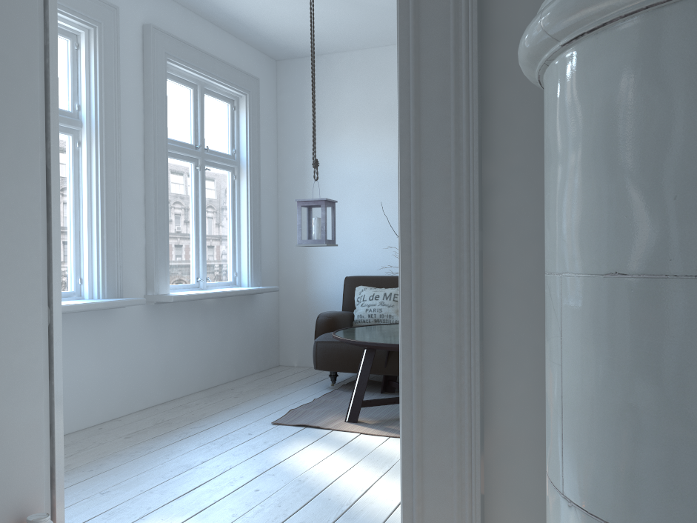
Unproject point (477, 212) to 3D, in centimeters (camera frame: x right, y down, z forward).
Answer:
(27, -10, 135)

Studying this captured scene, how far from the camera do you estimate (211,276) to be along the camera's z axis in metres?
5.20

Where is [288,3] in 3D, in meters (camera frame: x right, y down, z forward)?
(-0.43, -1.85, 4.73)

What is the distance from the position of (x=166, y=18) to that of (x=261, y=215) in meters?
1.75

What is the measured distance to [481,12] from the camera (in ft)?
4.56

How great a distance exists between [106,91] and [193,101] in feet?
3.54

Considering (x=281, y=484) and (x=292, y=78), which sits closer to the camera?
(x=281, y=484)

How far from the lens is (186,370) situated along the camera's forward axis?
4754 mm

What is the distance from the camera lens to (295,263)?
6.01 meters

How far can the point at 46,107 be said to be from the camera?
220 centimetres

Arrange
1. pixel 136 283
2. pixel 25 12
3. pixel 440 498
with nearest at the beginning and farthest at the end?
pixel 440 498, pixel 25 12, pixel 136 283

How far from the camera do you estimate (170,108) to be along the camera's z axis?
4748mm

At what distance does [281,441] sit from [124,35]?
271 centimetres

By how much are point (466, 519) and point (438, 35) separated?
1.02 meters

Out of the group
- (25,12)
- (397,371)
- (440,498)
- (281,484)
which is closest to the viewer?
(440,498)

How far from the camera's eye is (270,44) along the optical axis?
18.4 feet

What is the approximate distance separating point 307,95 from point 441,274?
4.85 m

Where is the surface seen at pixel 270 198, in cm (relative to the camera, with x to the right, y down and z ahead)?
(-70, -57, 595)

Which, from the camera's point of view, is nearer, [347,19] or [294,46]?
[347,19]

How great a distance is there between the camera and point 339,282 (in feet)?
19.2

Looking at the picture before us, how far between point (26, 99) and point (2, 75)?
10 cm

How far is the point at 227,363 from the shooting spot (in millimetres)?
5255
